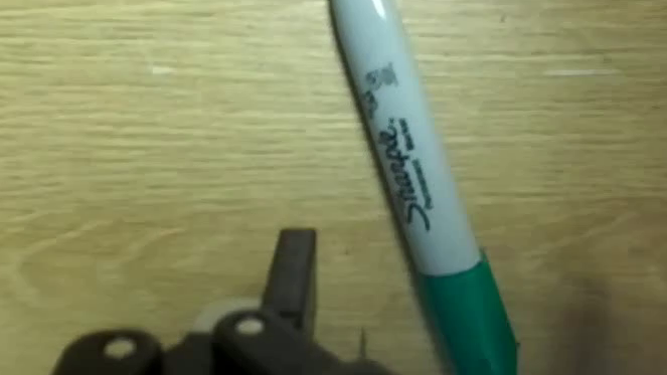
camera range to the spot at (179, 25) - 21.5 centimetres
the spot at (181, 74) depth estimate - 21.9 centimetres
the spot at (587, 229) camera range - 23.2 centimetres
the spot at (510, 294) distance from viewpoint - 23.7 centimetres
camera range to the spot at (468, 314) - 21.3 centimetres
